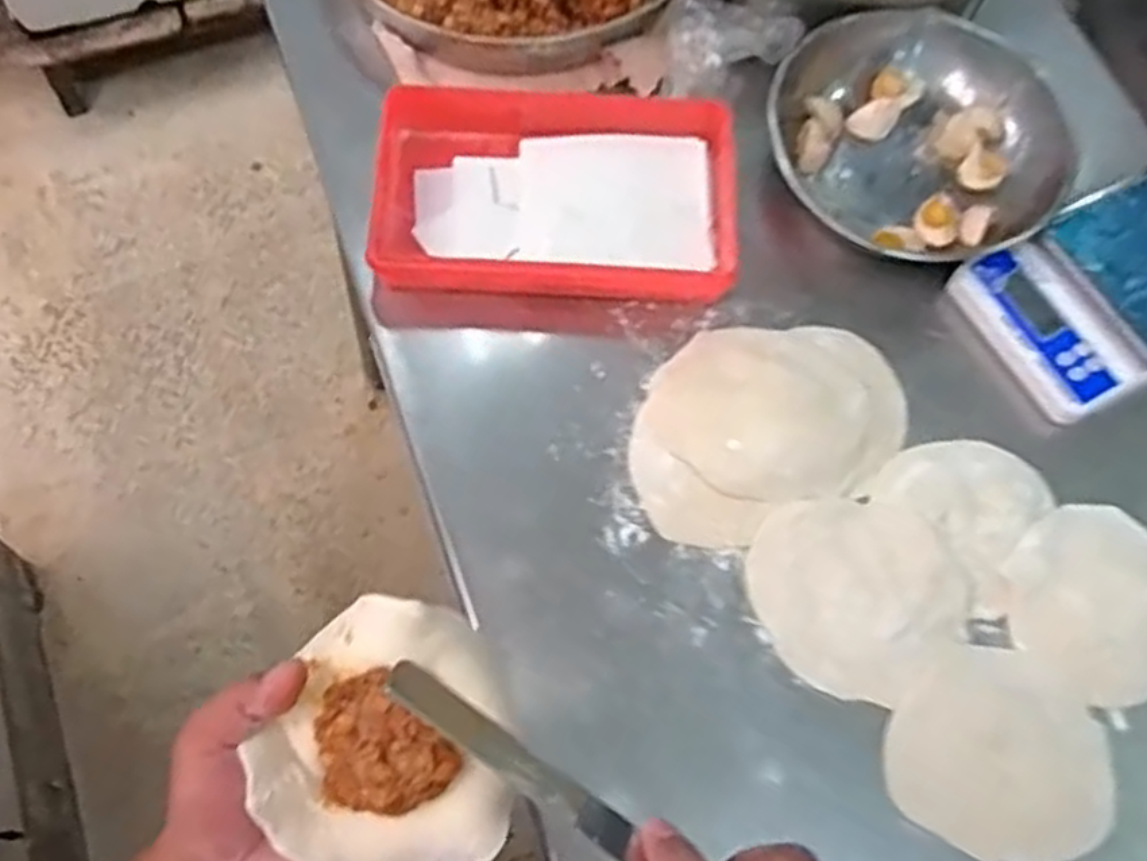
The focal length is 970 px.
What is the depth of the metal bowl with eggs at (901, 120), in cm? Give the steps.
Opposite edges: (768, 135), (1073, 137)
Physical size ≈ 25.8 cm
Apparent size = √((1073 − 768)² + (137 − 135)²) = 305 px
Depth = focal length × physical size / apparent size = 970 × 25.8 / 305 = 82.1 cm
